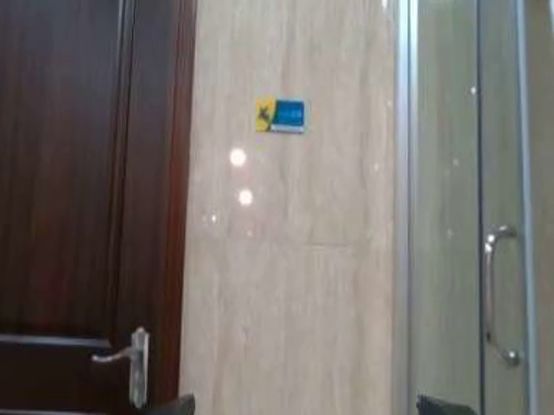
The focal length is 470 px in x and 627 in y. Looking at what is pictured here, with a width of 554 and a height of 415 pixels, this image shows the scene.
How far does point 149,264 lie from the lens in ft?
4.02

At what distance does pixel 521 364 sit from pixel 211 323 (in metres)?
0.68

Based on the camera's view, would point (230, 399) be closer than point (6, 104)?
Yes

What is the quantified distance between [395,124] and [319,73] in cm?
22.0

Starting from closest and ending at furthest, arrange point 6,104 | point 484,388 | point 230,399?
1. point 484,388
2. point 230,399
3. point 6,104

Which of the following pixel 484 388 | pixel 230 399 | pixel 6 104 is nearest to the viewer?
pixel 484 388

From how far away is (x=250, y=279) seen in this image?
114.2 cm

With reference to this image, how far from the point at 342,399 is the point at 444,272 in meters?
0.33

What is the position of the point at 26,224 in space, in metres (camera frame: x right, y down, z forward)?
(-0.655, 0.035, 1.229)

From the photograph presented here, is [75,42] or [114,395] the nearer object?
[114,395]

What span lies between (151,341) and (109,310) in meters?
0.12

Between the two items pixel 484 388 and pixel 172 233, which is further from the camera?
pixel 172 233

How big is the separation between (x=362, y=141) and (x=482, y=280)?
523mm

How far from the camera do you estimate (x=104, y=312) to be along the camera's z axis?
3.947ft

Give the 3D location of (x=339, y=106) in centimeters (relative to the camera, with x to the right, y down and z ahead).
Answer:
(16.3, -19.4, 122.8)

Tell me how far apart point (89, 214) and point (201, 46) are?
17.40 inches

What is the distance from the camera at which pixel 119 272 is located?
1.22 m

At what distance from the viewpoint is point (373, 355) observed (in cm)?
113.1

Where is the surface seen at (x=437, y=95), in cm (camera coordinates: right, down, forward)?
(39.7, -20.6, 116.7)

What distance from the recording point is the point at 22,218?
4.035ft

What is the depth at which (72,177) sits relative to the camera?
1.25m

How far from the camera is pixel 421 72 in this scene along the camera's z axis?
1.20 metres

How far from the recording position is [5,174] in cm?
124.5
